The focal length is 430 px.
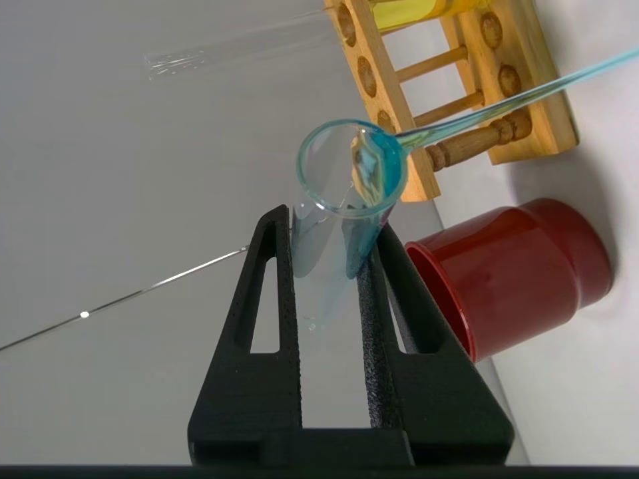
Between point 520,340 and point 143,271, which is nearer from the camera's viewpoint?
point 520,340

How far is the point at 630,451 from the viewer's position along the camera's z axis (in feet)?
1.023

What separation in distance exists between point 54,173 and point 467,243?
373mm

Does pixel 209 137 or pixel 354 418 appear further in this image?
pixel 354 418

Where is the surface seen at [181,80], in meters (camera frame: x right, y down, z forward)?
(-0.134, -0.154, 0.404)

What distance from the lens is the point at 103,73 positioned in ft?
1.279

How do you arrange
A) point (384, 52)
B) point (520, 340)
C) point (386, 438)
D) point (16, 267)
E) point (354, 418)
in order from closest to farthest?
point (386, 438) < point (384, 52) < point (520, 340) < point (16, 267) < point (354, 418)

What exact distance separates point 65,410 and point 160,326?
131 millimetres

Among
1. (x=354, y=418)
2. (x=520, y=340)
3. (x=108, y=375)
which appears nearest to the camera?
(x=520, y=340)

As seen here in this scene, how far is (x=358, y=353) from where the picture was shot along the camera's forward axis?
0.464m

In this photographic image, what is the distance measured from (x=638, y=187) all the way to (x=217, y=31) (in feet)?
1.182

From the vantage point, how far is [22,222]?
391 mm

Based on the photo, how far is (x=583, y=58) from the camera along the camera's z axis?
0.210 m

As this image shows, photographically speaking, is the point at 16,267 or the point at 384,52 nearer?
the point at 384,52

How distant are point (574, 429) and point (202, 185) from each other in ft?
1.286

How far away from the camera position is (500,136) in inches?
9.53

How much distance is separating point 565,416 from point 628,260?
0.201m

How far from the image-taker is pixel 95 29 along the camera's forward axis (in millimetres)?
384

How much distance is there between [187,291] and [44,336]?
0.149 metres

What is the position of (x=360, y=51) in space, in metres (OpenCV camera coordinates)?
(0.021, -0.098, 0.225)

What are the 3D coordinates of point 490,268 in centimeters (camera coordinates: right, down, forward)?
(9.2, 1.6, 24.1)

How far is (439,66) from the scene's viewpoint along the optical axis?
0.268 metres

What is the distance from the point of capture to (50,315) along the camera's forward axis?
15.99 inches
